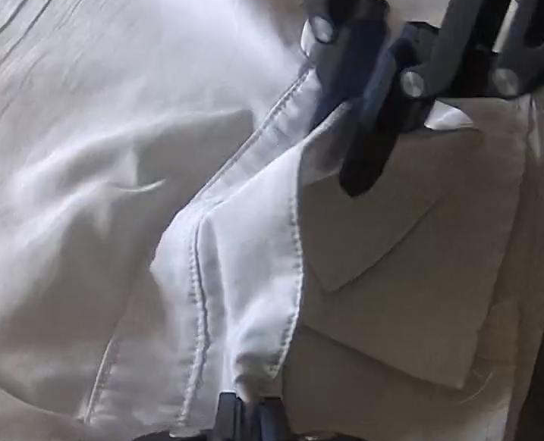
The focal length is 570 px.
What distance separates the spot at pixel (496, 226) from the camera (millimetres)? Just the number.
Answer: 189
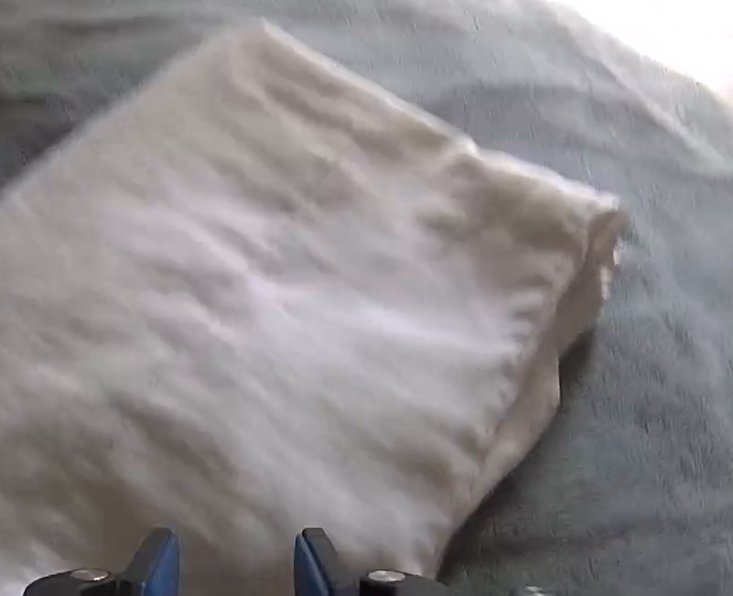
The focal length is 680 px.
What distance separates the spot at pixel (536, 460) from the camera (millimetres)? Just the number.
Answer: 242
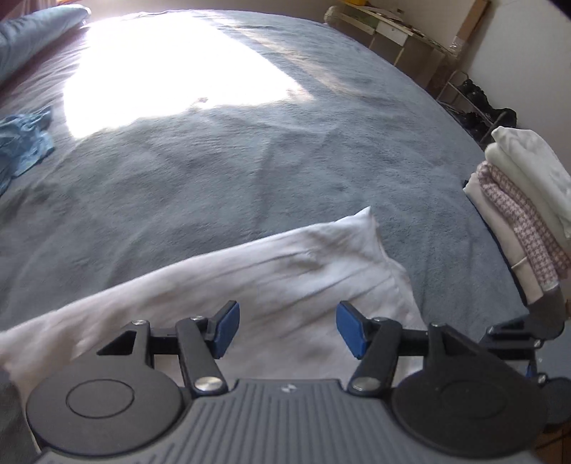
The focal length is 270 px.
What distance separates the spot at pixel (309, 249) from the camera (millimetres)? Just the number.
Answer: 239
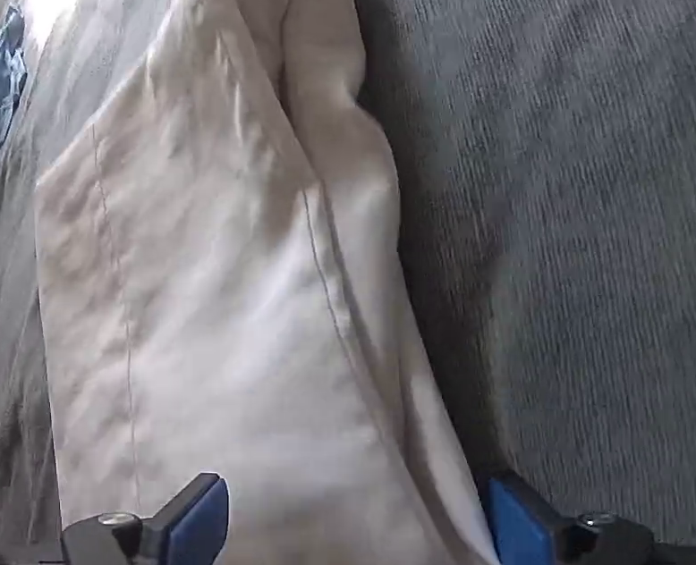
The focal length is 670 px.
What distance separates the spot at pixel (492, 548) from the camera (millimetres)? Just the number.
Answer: 128
